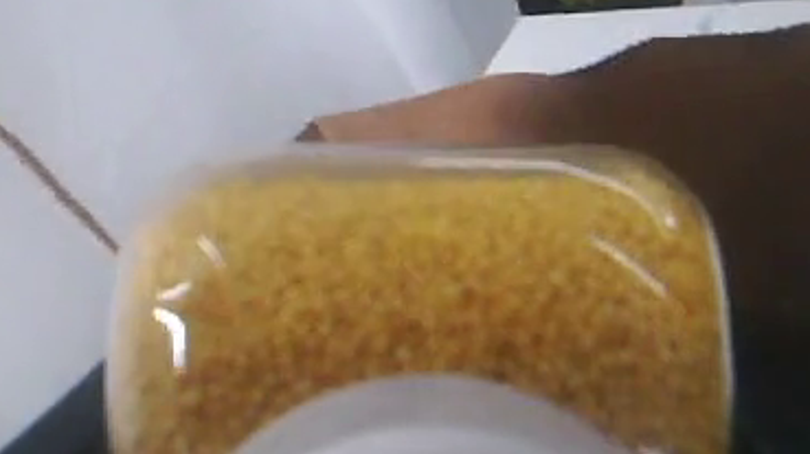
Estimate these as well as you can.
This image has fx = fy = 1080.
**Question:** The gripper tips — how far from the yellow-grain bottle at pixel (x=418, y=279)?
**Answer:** About 1.4 inches.

